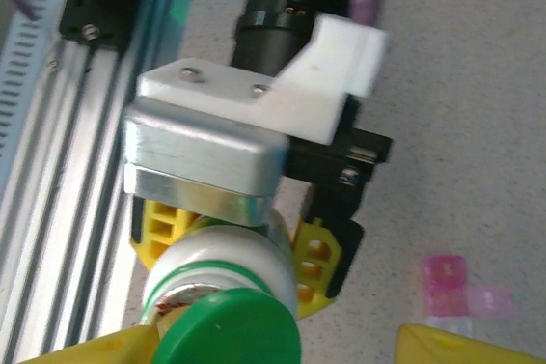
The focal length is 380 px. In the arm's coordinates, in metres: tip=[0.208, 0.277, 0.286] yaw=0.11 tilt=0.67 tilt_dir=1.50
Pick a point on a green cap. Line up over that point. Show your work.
Green cap: pixel (227, 361)
Spot straight below the gripper: (278, 344)
Error right in the picture: about -0.012 m
Error up in the picture: about -0.002 m
Picture right, in the arm's axes = (cos(yaw), sin(yaw)) = (cos(0.11), sin(0.11)) = (0.994, 0.110)
Picture up, in the arm's axes = (-sin(yaw), cos(yaw)) = (-0.110, 0.994)
Move = error right * picture right + error up * picture up = -0.012 * (0.994, 0.110) + (-0.002) * (-0.110, 0.994) = (-0.012, -0.003) m
Target = tip + move = (0.208, 0.277) + (-0.012, -0.003) = (0.196, 0.274) m
Length of the move = sqrt((-0.012)^2 + (-0.003)^2) = 0.012 m
Already lined up (within 0.02 m)? 0.012 < 0.02, so yes
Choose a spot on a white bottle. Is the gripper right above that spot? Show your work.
White bottle: pixel (218, 257)
Spot straight below the gripper: (278, 344)
Error right in the picture: about -0.015 m
Error up in the picture: about 0.023 m
Picture right, in the arm's axes = (cos(yaw), sin(yaw)) = (cos(0.11), sin(0.11)) = (0.994, 0.110)
Picture up, in the arm's axes = (-sin(yaw), cos(yaw)) = (-0.110, 0.994)
Move = error right * picture right + error up * picture up = -0.015 * (0.994, 0.110) + 0.023 * (-0.110, 0.994) = (-0.017, 0.021) m
Target = tip + move = (0.208, 0.277) + (-0.017, 0.021) = (0.191, 0.298) m
Length of the move = sqrt((-0.017)^2 + 0.021^2) = 0.027 m
Lined up (within 0.02 m)? 0.027 >= 0.02, so no
